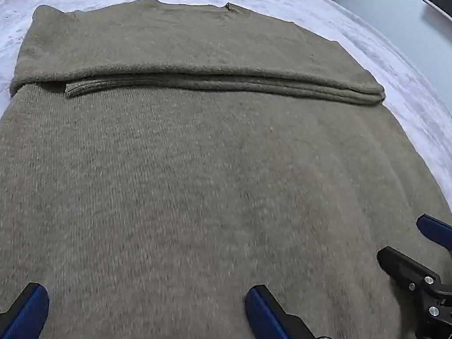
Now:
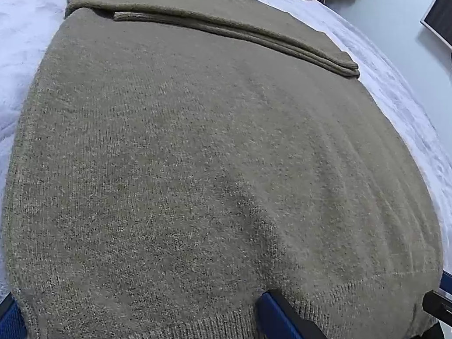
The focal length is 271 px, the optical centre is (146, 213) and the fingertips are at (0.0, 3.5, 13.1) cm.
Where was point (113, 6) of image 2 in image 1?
[63, 76]
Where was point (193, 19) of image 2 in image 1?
[170, 74]
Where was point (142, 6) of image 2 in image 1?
[101, 68]
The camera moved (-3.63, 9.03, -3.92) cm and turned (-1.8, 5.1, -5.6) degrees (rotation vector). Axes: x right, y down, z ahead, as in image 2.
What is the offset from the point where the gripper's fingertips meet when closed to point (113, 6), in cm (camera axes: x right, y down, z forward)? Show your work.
In image 1: (63, 76)
Lens distortion: noticeable, but triangulation still works here
Corrected for the turn = (63, 76) rotated by (1.8, -5.1, 5.6) degrees = (49, 52)
Disparity in x = 49 - 113 = -64 px
Pixels from centre = 49 - 146 = -97 px
Depth = (focal length * move right - pixels from centre * move ahead) / disparity = (271 * (-3.63) - (-97) * (-3.92)) / (-64) = (-983.73 - 380.24) / (-64) = -1363.97 / (-64) = 21.3 cm
Right of the camera: about -3.3 cm
Down from the camera: about -21.0 cm
Offset = (right, down, depth) - fingertips = (-3.3, -21.0, 21.3) - (0.0, 3.5, 13.1) = (-3.3, -24.5, 8.2) cm
Between the fingers? no
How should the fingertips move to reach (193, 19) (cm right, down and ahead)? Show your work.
In image 1: (170, 74)
Lens distortion: too large to triangulate
Depth: about 22.5 cm
Right of the camera: about 4.9 cm
Down from the camera: about -20.2 cm
Offset = (right, down, depth) - fingertips = (4.9, -20.2, 22.5) - (0.0, 3.5, 13.1) = (4.9, -23.7, 9.4) cm
Between the fingers? no
